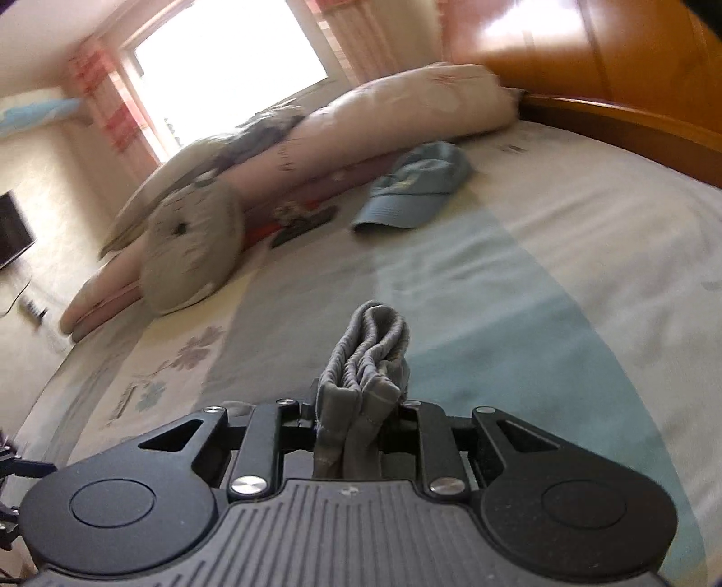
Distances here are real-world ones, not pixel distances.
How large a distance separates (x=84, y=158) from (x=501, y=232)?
312.4cm

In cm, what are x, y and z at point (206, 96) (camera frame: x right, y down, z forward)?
(-115.5, -171.6, 210.9)

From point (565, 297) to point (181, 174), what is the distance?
3.204 feet

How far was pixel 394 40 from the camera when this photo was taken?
1752 millimetres

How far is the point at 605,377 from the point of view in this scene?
16.7 cm

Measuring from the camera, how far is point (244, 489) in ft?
0.18

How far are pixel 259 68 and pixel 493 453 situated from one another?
2.79 meters

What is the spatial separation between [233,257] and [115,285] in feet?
2.17

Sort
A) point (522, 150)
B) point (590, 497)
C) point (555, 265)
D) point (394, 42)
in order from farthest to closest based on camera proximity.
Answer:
point (394, 42)
point (522, 150)
point (555, 265)
point (590, 497)

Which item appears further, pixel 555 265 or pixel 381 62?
pixel 381 62

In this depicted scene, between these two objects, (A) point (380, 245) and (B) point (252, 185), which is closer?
(A) point (380, 245)

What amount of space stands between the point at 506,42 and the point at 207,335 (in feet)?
3.35

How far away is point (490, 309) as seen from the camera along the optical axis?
27.3 cm

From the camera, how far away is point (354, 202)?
0.69 m

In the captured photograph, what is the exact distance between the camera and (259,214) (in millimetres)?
797

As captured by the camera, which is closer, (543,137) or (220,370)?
(220,370)

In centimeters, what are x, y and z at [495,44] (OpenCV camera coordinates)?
(42.7, -78.7, 68.7)

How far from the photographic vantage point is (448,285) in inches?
12.94

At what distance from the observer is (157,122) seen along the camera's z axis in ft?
6.91

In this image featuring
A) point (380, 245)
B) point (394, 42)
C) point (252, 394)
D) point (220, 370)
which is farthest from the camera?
point (394, 42)

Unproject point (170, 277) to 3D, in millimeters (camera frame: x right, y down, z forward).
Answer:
(-403, -76, 674)

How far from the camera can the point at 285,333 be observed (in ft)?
1.31

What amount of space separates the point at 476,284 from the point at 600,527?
291 millimetres
